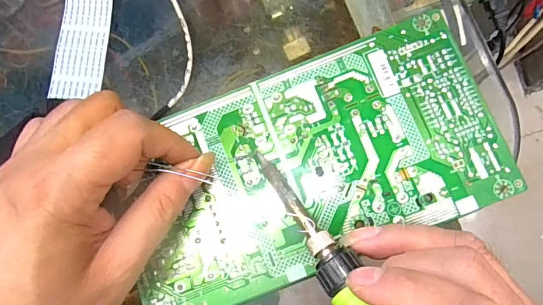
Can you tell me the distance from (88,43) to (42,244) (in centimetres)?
15.3

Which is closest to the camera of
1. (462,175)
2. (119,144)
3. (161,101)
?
(119,144)

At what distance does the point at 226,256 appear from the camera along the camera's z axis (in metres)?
0.217

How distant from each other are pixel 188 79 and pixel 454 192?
0.557ft

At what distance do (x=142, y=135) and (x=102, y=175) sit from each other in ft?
0.078

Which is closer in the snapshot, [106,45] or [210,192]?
[210,192]

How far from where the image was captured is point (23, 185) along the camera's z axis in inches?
6.28

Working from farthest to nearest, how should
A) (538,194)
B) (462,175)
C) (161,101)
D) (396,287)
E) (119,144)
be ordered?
1. (538,194)
2. (161,101)
3. (462,175)
4. (119,144)
5. (396,287)

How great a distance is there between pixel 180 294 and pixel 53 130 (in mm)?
105

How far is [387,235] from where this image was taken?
188mm

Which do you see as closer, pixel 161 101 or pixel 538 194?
pixel 161 101

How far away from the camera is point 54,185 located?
16.0cm

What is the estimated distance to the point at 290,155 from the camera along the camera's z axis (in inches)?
8.79

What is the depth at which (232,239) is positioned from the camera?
218 millimetres

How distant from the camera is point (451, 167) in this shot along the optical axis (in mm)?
215

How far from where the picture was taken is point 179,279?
0.710 ft

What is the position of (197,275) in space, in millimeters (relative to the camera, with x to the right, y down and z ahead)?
(-40, 67, 216)

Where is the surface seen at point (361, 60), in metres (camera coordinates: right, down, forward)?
(0.052, -0.053, 0.230)

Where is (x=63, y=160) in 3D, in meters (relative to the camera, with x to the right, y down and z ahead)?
(-0.086, 0.004, 0.166)

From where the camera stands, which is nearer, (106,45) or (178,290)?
(178,290)

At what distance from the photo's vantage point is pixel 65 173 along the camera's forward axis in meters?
0.162

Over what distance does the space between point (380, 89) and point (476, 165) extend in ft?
0.216

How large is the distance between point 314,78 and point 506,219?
3.473 ft
